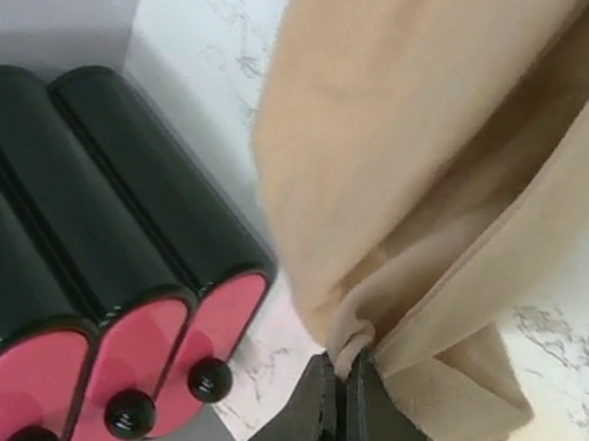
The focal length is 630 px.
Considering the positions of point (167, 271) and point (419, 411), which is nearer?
point (419, 411)

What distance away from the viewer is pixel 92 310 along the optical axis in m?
0.319

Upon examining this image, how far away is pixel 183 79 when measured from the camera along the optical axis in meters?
0.437

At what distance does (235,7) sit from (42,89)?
0.133 metres

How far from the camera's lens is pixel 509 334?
28.6 cm

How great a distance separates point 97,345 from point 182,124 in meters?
0.179

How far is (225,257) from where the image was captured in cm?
36.8

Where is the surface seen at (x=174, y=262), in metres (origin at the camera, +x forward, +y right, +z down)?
(0.359, -0.067, 0.024)

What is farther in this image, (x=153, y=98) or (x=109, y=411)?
(x=153, y=98)

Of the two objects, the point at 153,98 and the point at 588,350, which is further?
the point at 153,98

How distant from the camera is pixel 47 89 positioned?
42.5 centimetres

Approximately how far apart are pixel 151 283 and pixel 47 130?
0.399 ft

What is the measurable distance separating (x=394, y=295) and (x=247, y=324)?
0.291 meters

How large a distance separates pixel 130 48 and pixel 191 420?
28.6cm

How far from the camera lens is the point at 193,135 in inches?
17.29

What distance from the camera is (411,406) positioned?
0.153 metres

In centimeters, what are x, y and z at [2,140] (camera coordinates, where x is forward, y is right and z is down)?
(37.2, -16.3, -4.4)

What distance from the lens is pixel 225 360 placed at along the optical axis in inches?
17.33

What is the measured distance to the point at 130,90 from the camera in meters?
0.457

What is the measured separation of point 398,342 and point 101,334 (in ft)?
0.731

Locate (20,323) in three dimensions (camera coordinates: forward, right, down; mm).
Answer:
(289, -122, 47)

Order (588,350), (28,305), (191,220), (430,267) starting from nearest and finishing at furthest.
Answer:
(430,267), (588,350), (28,305), (191,220)

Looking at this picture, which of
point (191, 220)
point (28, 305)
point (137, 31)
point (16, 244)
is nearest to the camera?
point (28, 305)
